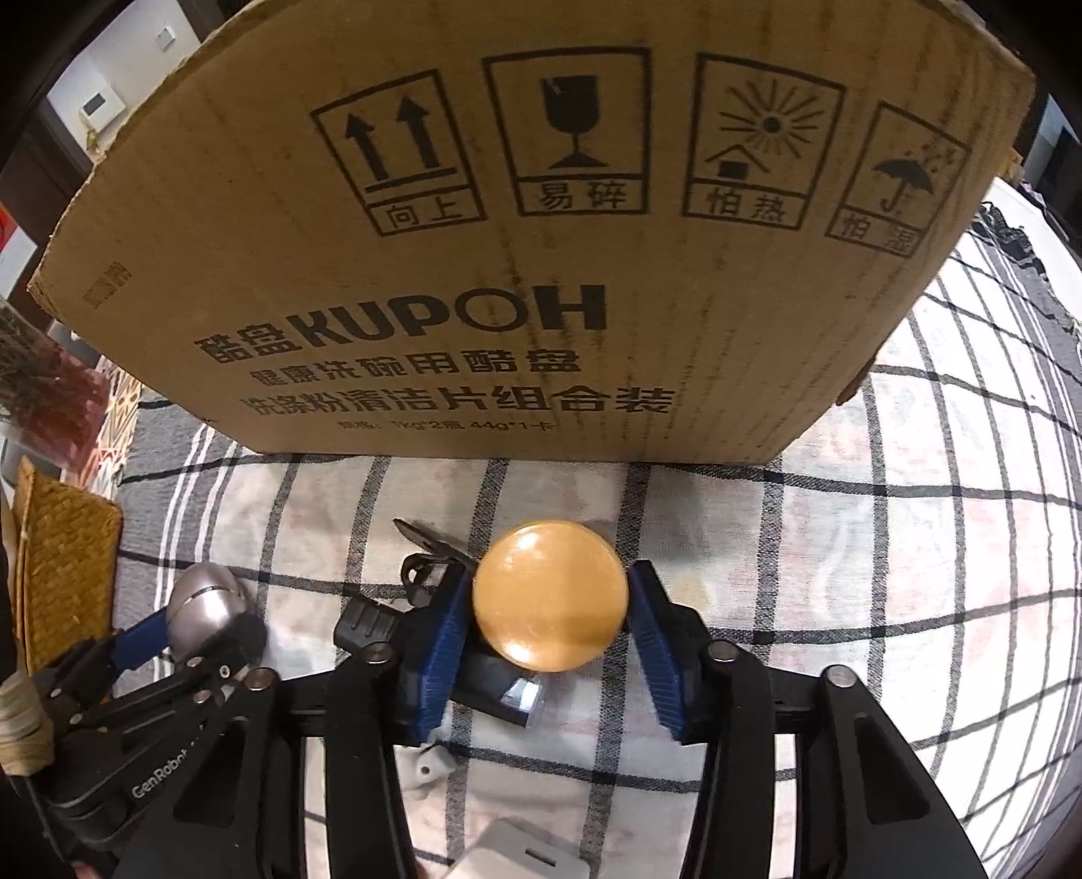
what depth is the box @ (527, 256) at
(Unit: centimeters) 5.5 centimetres
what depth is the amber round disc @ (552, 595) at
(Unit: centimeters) 10.2 centimetres
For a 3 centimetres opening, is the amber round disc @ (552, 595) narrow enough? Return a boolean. false
